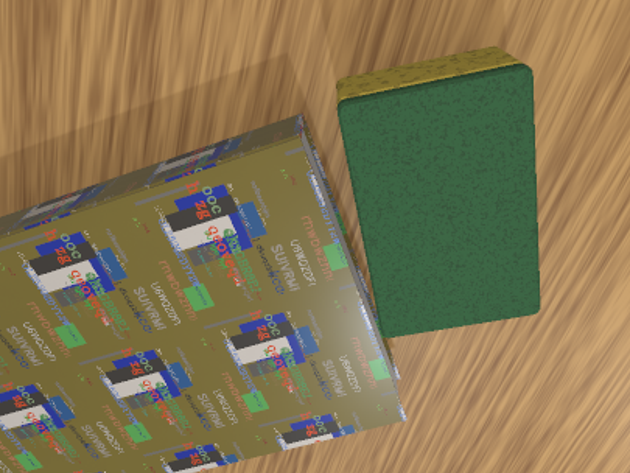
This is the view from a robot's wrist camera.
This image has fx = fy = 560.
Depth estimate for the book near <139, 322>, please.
Depth: 0.23 metres.
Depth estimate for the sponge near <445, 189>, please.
Depth: 0.19 metres.
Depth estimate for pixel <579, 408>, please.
Depth: 0.29 metres.
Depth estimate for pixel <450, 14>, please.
Depth: 0.20 metres.
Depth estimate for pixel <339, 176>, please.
Depth: 0.23 metres.
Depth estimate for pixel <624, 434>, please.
Depth: 0.29 metres.
